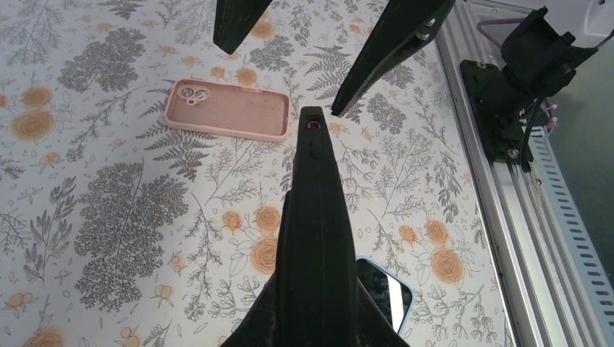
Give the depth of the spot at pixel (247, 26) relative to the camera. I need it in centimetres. Around 18.9cm.
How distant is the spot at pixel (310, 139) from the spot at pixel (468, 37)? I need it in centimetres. Around 61.6cm.
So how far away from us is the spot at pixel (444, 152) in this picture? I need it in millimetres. Around 442mm.
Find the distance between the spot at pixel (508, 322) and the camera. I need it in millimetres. Around 340mm.
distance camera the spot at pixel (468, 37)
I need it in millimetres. Around 587mm.
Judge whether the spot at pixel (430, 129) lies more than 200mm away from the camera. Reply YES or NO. YES.
